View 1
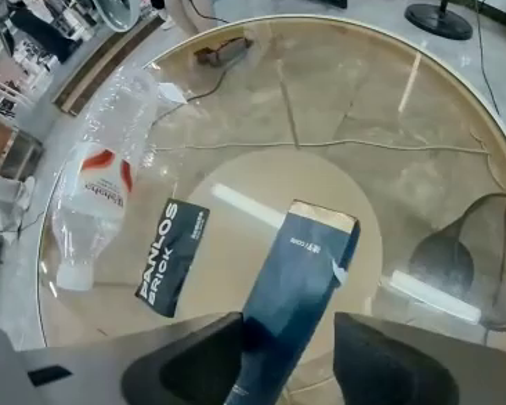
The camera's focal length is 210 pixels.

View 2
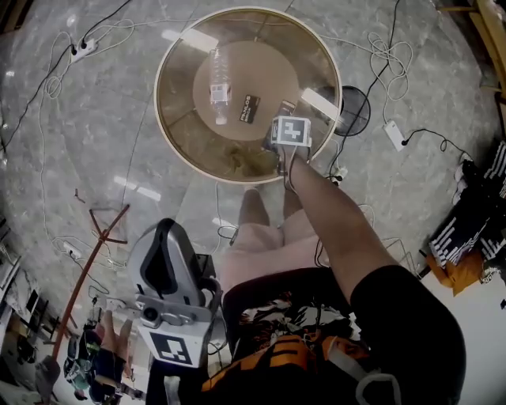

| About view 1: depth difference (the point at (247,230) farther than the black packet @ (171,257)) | 0.264 m |
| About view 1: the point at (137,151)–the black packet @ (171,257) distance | 0.115 m |
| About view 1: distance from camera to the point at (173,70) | 0.306 m |
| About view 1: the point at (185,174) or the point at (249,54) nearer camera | the point at (249,54) |
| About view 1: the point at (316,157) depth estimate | 0.415 m |
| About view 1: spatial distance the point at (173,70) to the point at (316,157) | 0.309 m |
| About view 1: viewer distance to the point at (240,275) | 0.391 m |
